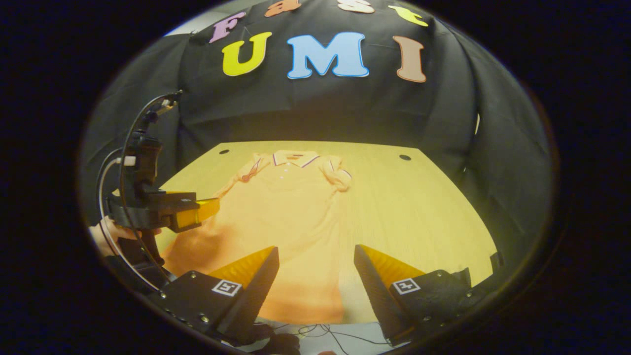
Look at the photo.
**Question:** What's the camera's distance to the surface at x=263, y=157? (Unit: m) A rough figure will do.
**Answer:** 0.57

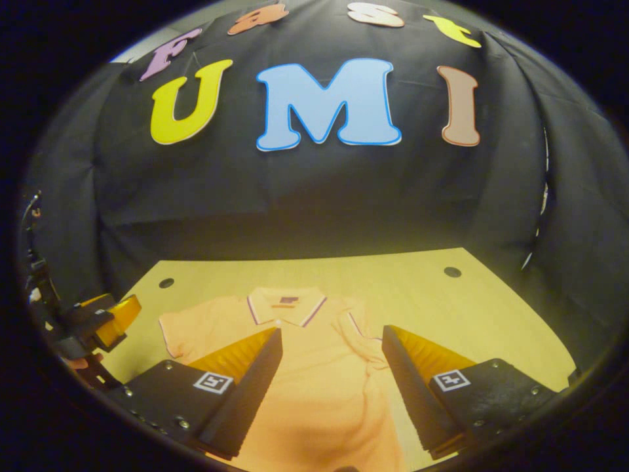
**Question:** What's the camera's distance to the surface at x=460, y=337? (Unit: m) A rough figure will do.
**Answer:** 0.28

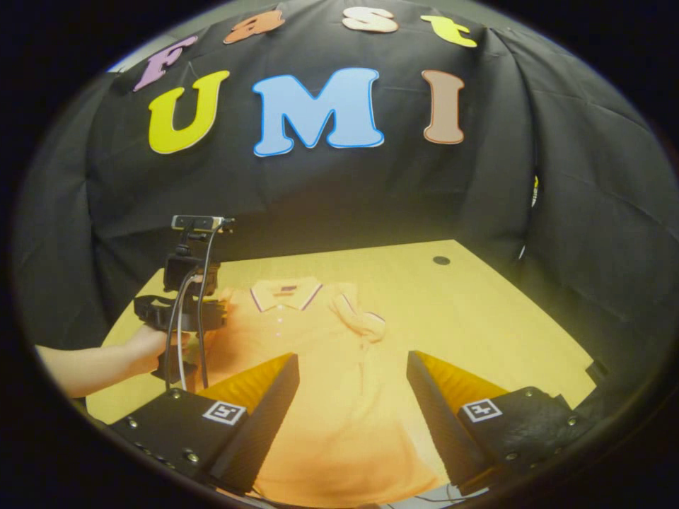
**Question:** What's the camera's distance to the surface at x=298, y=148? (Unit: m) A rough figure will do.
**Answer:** 0.53

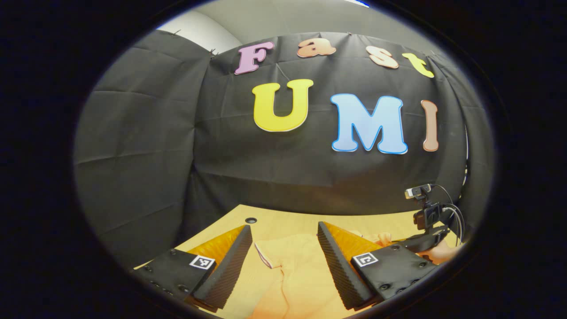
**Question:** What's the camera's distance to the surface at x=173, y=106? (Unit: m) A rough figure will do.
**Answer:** 0.75

